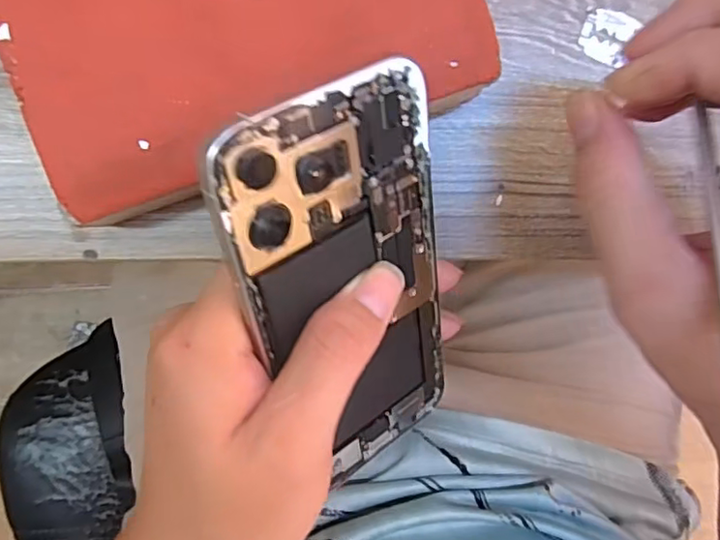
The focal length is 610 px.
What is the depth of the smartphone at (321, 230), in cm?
21.4
